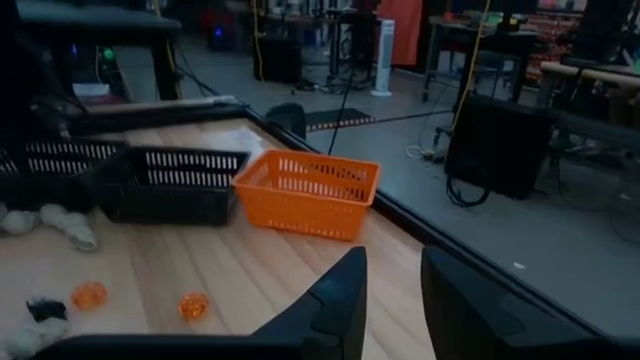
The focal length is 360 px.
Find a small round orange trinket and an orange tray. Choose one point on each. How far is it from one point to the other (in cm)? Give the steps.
Small round orange trinket: at (193, 308), depth ≈ 29.5 cm
Orange tray: at (326, 182), depth ≈ 48.0 cm
Gap in the image plane ≈ 14.8 cm
Depth gap = 48.0 - 29.5 = 18.5 cm
Distance = √(gap in the image plane² + depth gap²) = √(14.8² + 18.5²) = 23.7 cm
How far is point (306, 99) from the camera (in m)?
4.21
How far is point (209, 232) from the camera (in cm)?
40.0
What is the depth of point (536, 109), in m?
2.29
